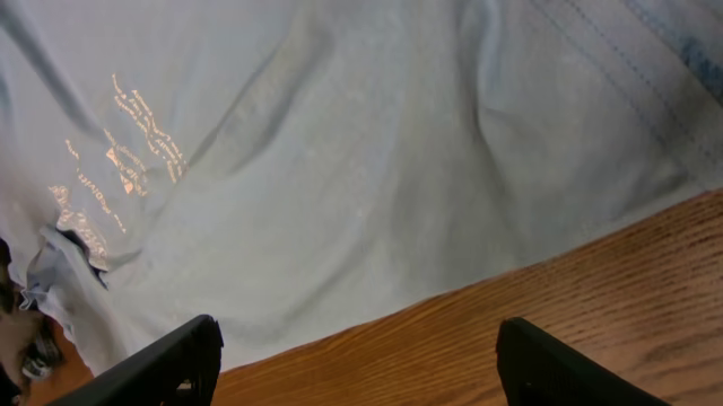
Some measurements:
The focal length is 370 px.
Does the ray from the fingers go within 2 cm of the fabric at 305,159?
No
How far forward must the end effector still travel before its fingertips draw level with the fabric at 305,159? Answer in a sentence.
The approach depth from the fingertips to the fabric at 305,159 is about 11.3 cm.
